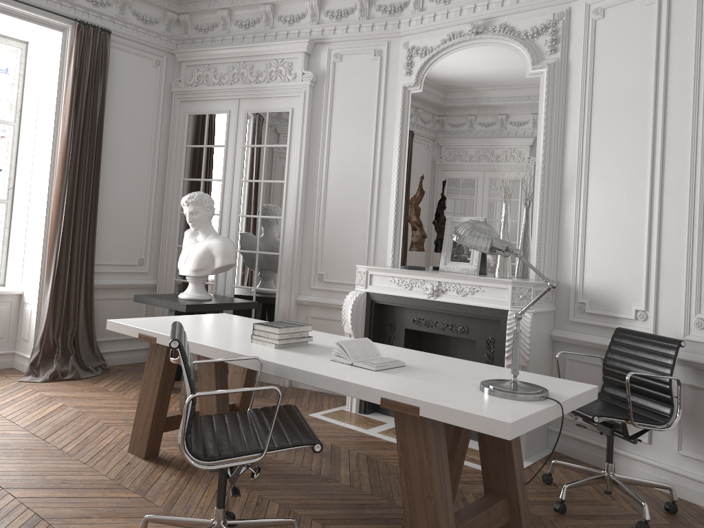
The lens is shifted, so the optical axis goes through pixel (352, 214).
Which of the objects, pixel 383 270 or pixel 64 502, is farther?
pixel 383 270

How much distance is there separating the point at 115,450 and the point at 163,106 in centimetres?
365

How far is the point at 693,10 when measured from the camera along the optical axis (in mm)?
3621

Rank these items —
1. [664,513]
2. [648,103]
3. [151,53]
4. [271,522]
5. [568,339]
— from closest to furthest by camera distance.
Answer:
[271,522], [664,513], [648,103], [568,339], [151,53]

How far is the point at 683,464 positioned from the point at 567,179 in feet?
6.18

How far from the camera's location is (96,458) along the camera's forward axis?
344cm

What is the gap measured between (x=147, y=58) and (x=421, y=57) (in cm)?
279

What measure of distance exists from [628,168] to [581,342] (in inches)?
46.0

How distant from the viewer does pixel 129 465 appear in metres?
3.36

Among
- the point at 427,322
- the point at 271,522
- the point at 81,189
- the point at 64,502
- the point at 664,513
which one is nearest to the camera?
the point at 271,522

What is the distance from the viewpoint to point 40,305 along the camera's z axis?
17.3 feet

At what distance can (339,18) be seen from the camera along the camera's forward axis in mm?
5500

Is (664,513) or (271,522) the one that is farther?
(664,513)

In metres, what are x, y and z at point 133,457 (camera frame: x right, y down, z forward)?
(-1.26, 1.39, 3.49)

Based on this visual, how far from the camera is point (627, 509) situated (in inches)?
127

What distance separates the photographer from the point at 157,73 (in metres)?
6.12

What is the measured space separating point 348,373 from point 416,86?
3066mm

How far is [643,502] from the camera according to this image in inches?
117

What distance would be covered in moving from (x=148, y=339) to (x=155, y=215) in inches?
116

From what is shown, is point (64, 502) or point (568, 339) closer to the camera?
point (64, 502)

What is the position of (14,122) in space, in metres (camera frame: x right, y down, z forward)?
(-3.18, -0.86, 5.71)

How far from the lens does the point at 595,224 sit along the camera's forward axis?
4035 millimetres

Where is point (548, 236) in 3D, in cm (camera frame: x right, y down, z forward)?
(138, 16, 427)
